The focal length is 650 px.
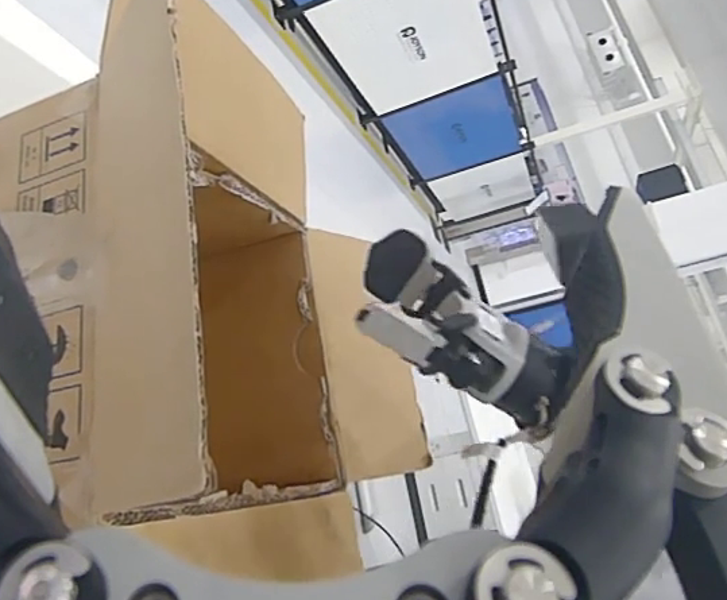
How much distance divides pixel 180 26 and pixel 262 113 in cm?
13.6

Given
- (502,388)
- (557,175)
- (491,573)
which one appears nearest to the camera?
(491,573)

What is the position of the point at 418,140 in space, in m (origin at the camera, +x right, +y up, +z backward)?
(0.428, 1.182, -4.783)

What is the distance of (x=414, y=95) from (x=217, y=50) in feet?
12.905

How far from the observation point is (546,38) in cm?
606.3

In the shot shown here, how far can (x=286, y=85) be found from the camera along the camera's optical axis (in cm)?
312.8

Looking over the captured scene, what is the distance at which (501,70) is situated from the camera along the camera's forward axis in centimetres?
404.9

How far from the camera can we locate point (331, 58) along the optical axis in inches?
145.22

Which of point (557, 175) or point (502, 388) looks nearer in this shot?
point (502, 388)

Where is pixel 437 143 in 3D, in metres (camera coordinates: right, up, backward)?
(0.575, 1.178, -4.863)

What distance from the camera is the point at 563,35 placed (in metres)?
6.073

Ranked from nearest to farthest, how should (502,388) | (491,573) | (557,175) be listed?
1. (491,573)
2. (502,388)
3. (557,175)

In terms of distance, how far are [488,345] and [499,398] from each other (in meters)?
0.038

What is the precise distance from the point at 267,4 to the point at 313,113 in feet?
2.140

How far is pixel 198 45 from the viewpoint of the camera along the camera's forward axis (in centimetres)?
45.0

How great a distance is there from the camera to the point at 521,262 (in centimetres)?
649.5

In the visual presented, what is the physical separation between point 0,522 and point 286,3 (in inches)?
137.68

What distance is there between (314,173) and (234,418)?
2.735 metres

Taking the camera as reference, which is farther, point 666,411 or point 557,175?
point 557,175

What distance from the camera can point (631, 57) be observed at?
6.199 m

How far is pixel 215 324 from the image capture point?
2.068 feet

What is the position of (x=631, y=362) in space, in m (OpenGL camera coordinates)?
(0.035, -0.008, -0.093)

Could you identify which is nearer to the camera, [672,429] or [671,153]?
[672,429]
